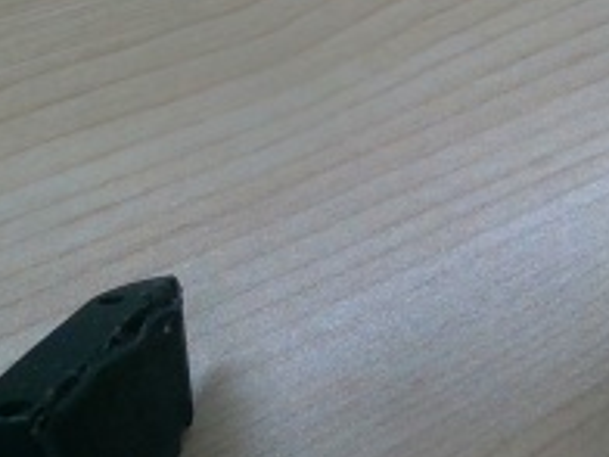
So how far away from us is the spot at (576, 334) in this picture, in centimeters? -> 10.4 centimeters
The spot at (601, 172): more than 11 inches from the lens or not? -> no
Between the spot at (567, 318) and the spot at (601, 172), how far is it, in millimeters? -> 31 millimeters
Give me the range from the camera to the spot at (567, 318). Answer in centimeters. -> 10.6 centimeters
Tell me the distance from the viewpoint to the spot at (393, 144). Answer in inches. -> 5.1 inches
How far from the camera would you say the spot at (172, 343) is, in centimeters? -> 8.5 centimeters
